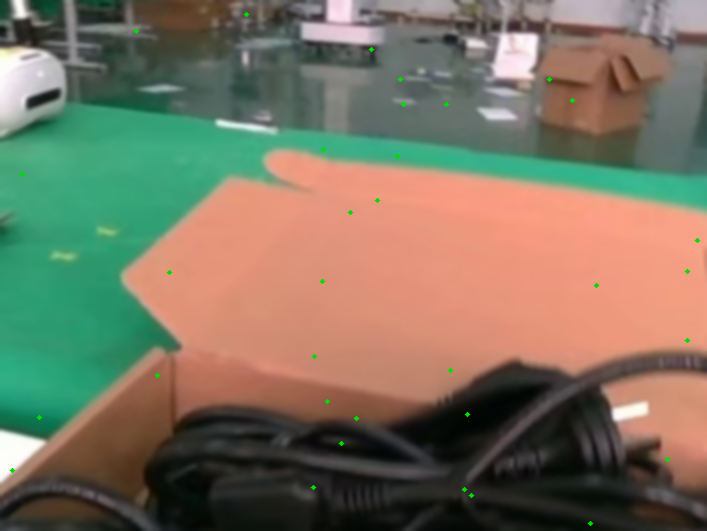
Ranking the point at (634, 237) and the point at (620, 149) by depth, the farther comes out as the point at (620, 149).
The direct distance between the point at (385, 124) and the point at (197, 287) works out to 3.757 m.
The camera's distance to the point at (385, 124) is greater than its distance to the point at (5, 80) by 3.289 m.
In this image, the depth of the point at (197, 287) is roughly 0.401 m.
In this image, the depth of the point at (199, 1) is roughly 6.533 m.
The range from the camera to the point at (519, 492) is 0.238 m.
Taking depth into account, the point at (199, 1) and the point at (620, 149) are 3.971 m apart.
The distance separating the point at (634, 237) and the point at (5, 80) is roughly 0.614 m.
